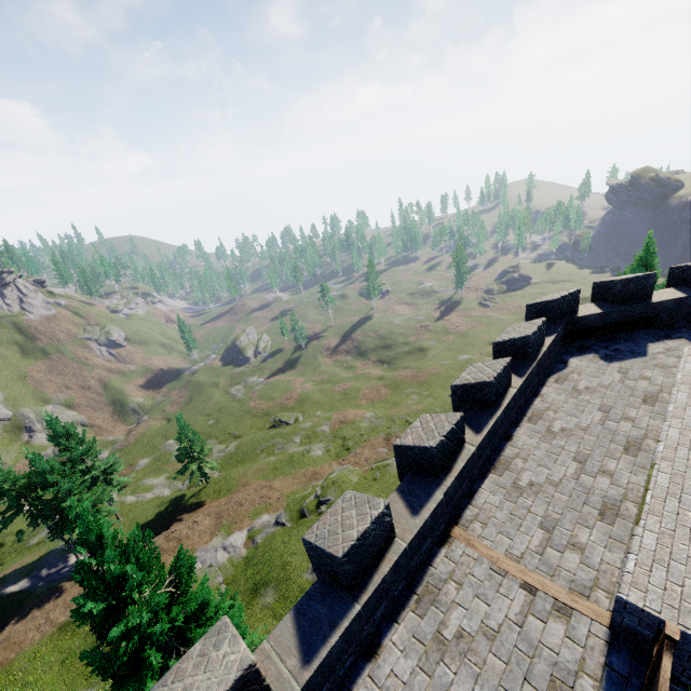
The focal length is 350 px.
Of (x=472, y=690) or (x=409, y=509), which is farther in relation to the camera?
(x=409, y=509)

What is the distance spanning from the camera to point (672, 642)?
4.03 metres

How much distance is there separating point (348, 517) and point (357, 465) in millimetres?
35692

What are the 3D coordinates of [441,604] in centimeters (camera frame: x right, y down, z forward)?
(180, 488, 652)

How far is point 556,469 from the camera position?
858 centimetres

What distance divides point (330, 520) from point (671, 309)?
578 inches

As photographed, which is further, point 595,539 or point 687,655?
point 595,539

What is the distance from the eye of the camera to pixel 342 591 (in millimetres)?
6082

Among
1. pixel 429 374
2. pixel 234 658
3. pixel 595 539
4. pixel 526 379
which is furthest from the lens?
pixel 429 374

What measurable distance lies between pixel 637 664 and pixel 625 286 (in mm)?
11899

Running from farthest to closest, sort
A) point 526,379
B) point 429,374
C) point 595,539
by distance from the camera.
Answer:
1. point 429,374
2. point 526,379
3. point 595,539

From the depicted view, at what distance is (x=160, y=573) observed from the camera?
1360 centimetres

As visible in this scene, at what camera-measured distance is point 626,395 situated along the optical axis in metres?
10.3

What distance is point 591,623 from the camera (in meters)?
5.83

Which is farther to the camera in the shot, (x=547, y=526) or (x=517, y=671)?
(x=547, y=526)

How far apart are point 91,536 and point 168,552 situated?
27.6m

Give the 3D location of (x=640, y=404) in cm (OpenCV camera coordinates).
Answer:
(847, 169, 991)

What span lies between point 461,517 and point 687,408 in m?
5.91

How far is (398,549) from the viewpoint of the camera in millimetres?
6539

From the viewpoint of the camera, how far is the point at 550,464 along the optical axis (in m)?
8.72

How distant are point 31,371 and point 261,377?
47201 millimetres

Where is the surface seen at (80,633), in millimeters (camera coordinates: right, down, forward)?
(-20522, 22278, 26750)

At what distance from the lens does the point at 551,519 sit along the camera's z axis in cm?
751
